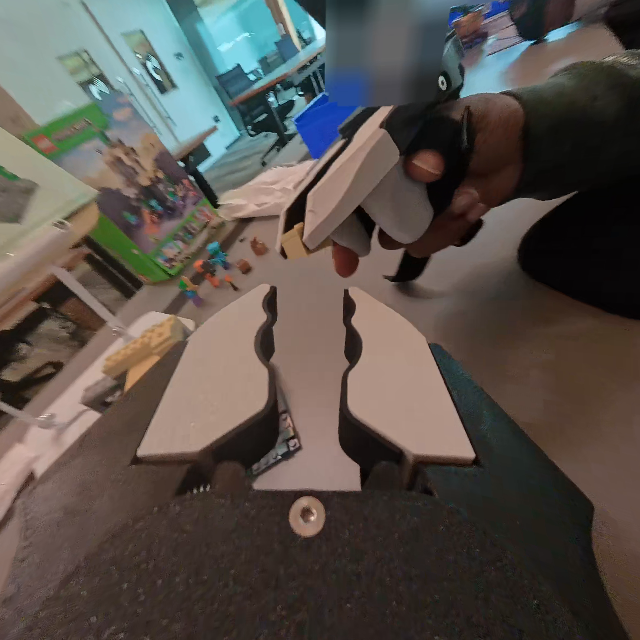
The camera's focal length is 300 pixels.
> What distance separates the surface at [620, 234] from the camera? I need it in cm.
Roughly 21.0 cm from the viewpoint.
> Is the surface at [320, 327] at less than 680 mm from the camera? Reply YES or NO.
YES
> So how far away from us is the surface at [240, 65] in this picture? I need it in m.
Depth: 3.225 m.
